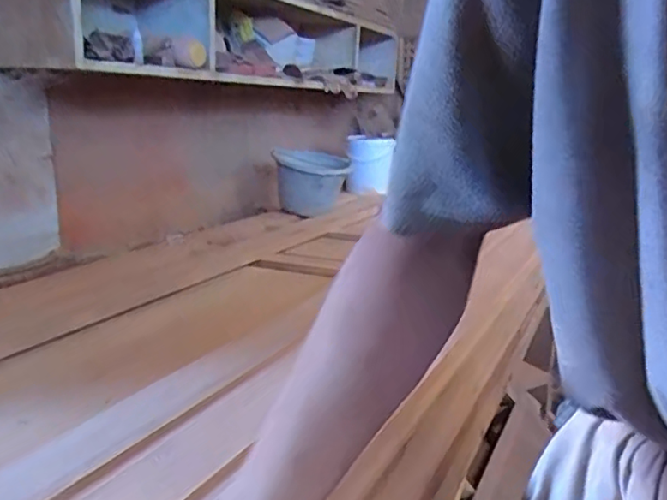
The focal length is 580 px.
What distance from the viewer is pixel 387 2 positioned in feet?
8.793

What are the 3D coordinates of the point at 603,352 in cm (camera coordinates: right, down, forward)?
(14.4, 5.5, 30.9)

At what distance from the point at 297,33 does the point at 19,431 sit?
151.0 centimetres

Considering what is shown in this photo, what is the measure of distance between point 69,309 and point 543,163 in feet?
2.703

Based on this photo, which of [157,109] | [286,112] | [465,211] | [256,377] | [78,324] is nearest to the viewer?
[465,211]

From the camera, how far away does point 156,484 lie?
456mm

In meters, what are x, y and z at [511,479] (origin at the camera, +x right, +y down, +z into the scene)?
(0.422, 0.544, 1.376)

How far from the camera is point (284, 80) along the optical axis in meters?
1.774

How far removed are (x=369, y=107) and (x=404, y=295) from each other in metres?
2.423

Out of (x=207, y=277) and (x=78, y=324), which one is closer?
(x=78, y=324)

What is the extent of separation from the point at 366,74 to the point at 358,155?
1.563 feet

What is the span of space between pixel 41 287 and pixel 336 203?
35.34 inches

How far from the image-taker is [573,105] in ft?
0.821

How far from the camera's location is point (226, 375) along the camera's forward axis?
0.641 metres

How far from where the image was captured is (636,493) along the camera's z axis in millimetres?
411

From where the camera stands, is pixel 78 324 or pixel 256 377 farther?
pixel 78 324

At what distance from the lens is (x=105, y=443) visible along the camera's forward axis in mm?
513

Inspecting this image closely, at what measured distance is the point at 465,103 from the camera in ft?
0.938

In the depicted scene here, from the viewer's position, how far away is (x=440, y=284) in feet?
1.190

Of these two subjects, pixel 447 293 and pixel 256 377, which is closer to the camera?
pixel 447 293

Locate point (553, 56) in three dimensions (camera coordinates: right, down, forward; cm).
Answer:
(9.3, -8.1, 24.5)

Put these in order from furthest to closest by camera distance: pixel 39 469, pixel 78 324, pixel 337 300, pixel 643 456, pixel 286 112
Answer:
1. pixel 286 112
2. pixel 78 324
3. pixel 39 469
4. pixel 643 456
5. pixel 337 300

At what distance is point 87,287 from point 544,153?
0.894 m
